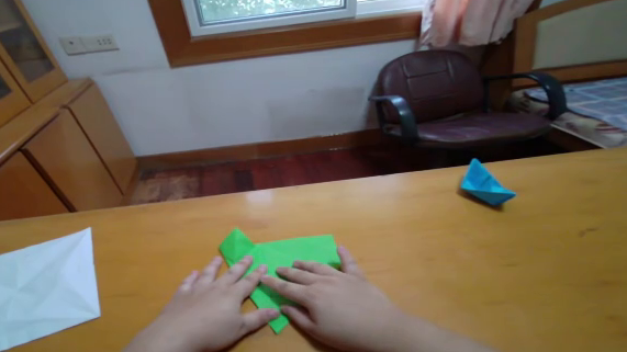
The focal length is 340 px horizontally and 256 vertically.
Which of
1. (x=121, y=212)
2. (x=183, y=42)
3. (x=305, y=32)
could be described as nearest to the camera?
(x=121, y=212)

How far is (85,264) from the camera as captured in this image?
438 mm

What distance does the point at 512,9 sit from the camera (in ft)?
5.33

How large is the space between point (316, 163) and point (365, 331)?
1651 mm

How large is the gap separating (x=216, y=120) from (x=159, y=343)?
1634mm

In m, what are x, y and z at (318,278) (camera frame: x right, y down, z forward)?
(0.002, 0.151, 0.389)

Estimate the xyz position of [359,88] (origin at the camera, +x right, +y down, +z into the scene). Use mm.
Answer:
(222, -608, 1874)

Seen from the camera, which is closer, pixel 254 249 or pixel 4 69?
pixel 254 249

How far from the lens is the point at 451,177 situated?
64.4 centimetres

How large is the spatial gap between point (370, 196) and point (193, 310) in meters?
0.36

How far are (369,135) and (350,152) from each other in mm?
179

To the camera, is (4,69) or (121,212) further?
(4,69)

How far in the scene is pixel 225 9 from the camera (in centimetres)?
421.3

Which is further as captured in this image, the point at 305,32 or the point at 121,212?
the point at 305,32

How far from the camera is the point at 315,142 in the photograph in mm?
1998

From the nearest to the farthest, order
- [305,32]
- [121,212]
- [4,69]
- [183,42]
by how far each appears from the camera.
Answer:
[121,212] < [4,69] < [183,42] < [305,32]

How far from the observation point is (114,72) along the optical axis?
1.48 m

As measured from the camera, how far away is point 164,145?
178.3cm

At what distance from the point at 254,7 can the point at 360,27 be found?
3.85 m

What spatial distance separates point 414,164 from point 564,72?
2.866 feet

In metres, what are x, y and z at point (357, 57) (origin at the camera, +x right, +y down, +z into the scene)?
(0.200, -0.777, 1.767)

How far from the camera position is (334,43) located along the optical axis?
5.539ft

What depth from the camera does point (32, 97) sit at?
1102mm
